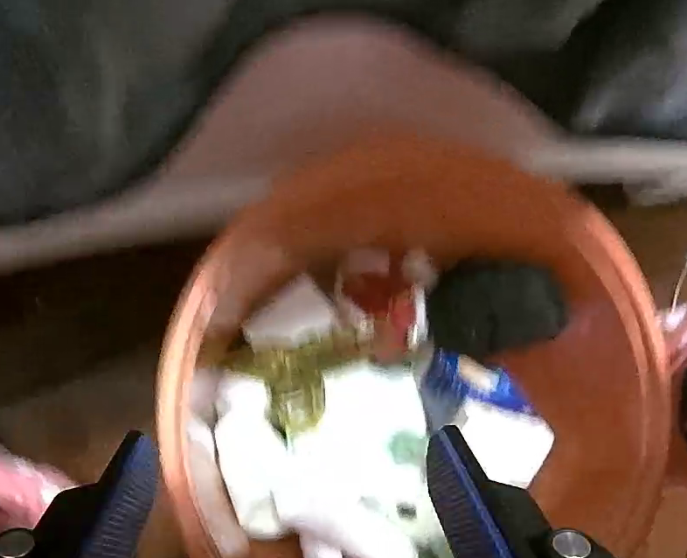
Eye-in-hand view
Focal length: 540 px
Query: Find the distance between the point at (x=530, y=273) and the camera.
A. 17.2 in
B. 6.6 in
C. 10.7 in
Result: C.
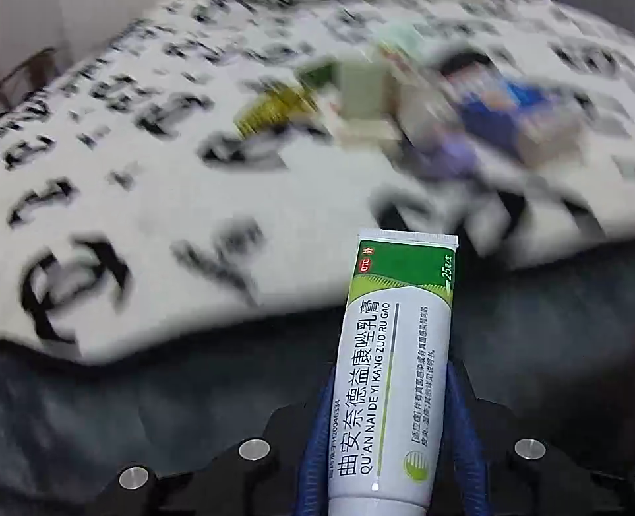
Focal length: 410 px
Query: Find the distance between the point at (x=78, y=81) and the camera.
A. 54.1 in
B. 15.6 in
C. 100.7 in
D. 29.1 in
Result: D.
